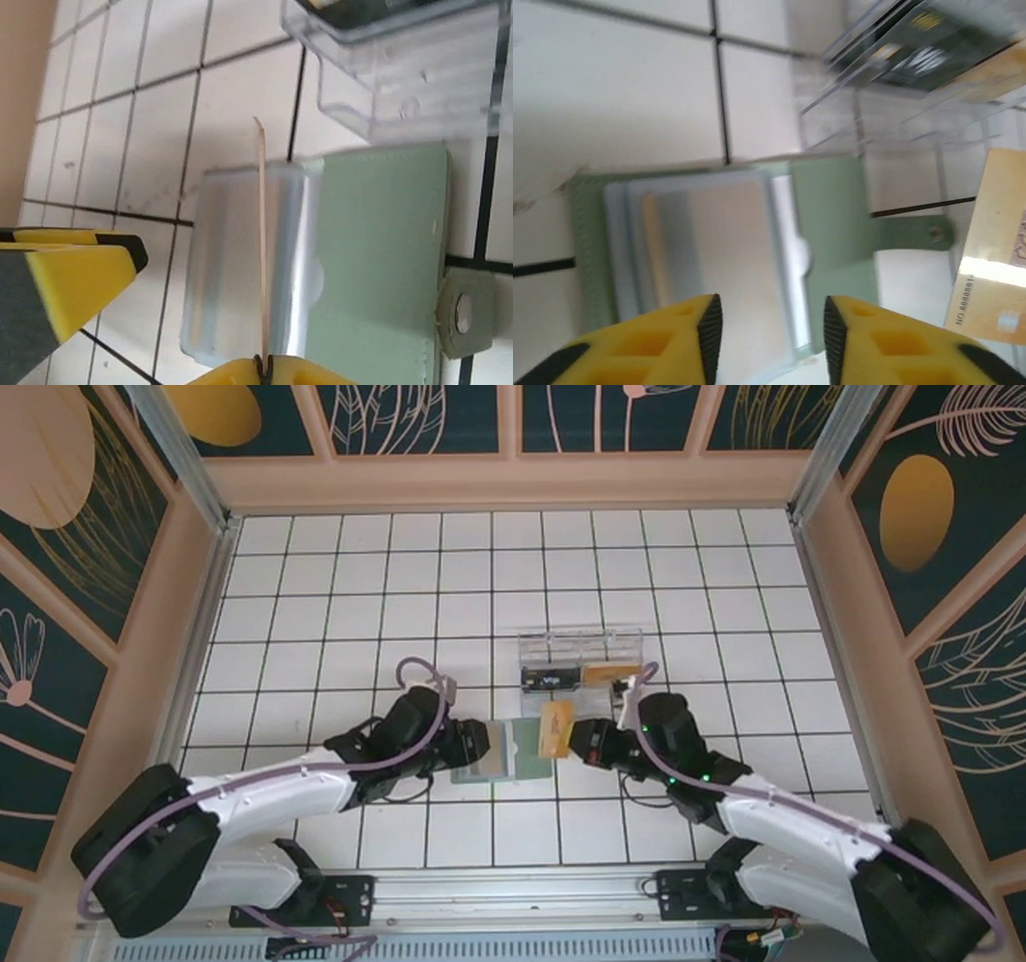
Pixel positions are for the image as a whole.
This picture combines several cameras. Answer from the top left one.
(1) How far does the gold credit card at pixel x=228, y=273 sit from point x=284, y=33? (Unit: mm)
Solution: 127 mm
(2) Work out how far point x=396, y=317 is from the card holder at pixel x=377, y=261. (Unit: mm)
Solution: 22 mm
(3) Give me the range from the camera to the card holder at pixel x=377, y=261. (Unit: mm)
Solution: 183 mm
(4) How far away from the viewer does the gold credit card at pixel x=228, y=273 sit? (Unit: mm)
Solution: 249 mm
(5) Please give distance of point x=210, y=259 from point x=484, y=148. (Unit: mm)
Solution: 148 mm
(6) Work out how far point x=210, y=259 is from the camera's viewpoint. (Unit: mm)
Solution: 263 mm
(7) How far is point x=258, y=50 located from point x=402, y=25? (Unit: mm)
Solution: 123 mm
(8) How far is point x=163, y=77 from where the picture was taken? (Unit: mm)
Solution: 368 mm
